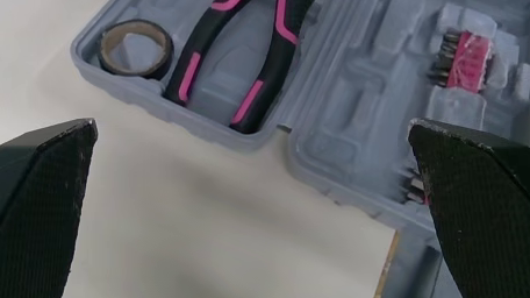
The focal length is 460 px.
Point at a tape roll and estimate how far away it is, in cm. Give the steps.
Location: (114, 35)
Edges: (99, 44), (172, 52)
Apparent span = √((172 − 99)² + (52 − 44)²) = 73 px
True span ≈ 4.2 cm
Distance from the camera = focal length × true span ÷ apparent span = 460 × 4.2 ÷ 73 = 26.5 cm
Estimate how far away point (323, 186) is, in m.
0.221
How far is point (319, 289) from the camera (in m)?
0.204
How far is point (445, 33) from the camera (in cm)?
28.5
